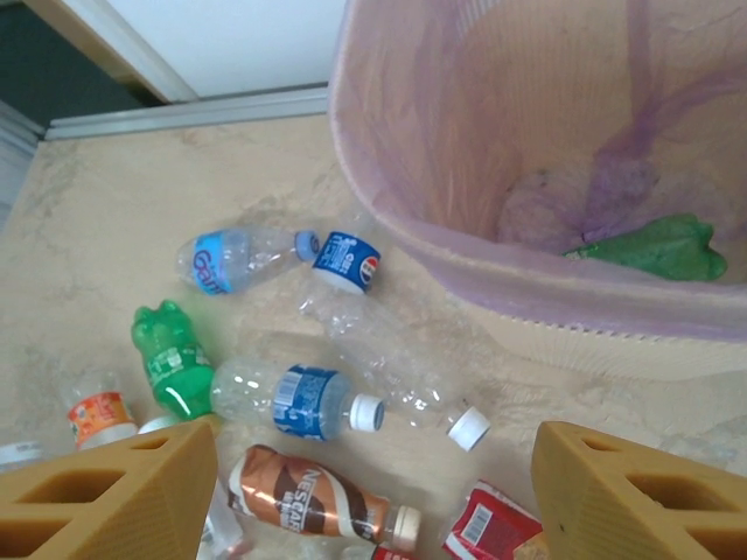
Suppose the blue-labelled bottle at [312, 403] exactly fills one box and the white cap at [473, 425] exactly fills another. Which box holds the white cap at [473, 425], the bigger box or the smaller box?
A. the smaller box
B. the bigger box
A

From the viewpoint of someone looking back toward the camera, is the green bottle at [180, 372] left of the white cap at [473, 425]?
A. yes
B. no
B

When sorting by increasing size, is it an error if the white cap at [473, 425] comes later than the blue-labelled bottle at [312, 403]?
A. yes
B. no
A

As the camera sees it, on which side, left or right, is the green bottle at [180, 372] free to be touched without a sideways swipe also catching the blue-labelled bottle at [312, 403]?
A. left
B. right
A

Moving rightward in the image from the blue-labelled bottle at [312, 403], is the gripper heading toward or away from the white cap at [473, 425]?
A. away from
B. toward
B

